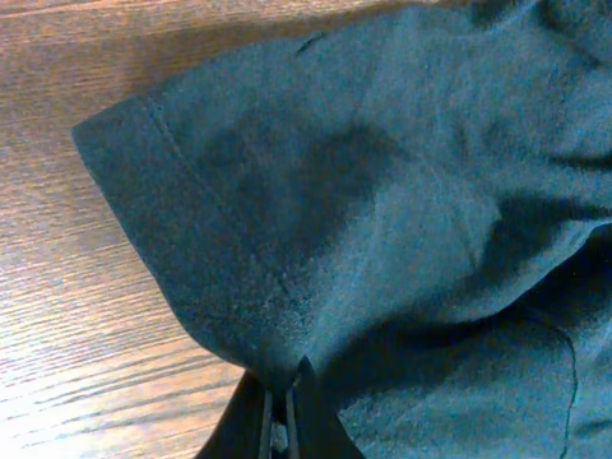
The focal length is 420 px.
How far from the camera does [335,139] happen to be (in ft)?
0.484

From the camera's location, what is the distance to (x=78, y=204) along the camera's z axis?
5.74 inches

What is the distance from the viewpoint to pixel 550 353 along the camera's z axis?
0.617ft

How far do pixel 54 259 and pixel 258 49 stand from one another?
106 mm

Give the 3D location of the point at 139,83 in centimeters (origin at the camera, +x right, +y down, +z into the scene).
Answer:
(-5.8, -5.1, 14.2)

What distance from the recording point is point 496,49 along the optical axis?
0.162m

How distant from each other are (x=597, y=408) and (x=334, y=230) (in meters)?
0.178

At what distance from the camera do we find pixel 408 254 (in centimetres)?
16.4

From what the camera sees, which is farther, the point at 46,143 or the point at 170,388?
the point at 170,388

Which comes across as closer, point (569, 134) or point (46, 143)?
point (46, 143)

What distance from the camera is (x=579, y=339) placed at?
0.190 m

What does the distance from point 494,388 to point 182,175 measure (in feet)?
0.515

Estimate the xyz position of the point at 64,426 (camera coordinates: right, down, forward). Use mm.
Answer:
(-99, 81, 163)

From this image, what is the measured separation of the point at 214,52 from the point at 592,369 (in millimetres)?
219

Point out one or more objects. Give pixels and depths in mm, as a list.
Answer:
- sleeve (296,205): 138 mm

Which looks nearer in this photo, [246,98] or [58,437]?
[246,98]

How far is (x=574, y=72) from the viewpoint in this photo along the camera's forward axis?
16.8 centimetres

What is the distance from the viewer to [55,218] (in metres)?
0.145
